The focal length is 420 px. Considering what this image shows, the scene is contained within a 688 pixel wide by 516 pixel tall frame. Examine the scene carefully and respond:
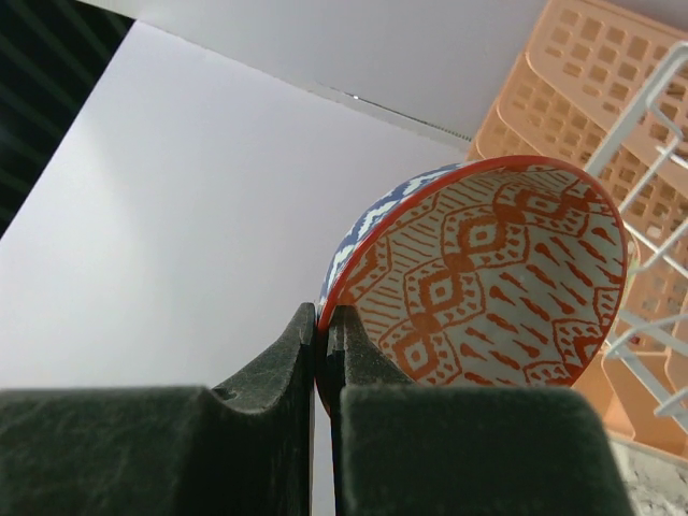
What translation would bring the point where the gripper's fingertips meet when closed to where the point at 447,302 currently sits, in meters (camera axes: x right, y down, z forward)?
(0.051, 0.000, 0.036)

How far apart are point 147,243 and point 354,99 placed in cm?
41.8

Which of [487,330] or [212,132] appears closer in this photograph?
[487,330]

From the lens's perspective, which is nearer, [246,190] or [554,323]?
[554,323]

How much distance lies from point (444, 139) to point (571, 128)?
0.278m

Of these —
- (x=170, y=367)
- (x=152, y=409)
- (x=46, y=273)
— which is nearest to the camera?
(x=152, y=409)

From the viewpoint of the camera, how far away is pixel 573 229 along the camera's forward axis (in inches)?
6.44

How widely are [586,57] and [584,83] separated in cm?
2.5

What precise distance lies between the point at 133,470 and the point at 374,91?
69.7 cm

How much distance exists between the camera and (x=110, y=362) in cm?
66.0

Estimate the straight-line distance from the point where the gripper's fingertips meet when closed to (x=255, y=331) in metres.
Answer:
0.524

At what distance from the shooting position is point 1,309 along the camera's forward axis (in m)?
0.695

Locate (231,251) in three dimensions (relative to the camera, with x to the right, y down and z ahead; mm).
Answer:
(-184, -14, 683)

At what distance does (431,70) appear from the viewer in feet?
1.834

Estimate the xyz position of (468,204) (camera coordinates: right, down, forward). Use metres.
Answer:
(0.047, -0.021, 0.161)

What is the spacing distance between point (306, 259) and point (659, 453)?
0.481 m

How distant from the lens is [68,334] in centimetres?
67.6

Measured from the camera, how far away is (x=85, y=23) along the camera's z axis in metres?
2.068

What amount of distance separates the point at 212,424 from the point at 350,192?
2.178ft

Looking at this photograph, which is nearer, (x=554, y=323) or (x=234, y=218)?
(x=554, y=323)

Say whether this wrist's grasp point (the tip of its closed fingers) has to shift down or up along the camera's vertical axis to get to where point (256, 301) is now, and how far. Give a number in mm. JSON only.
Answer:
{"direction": "down", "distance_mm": 46}

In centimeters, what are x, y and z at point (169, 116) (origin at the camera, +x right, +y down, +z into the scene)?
(-31.3, -25.4, 74.4)

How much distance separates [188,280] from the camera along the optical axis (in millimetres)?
678

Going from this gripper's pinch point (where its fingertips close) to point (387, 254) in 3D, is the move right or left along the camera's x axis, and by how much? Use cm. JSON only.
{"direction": "right", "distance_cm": 2.3}

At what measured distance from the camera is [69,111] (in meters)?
2.209

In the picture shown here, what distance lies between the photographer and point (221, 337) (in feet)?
2.141

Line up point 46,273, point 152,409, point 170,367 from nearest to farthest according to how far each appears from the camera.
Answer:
point 152,409 < point 170,367 < point 46,273
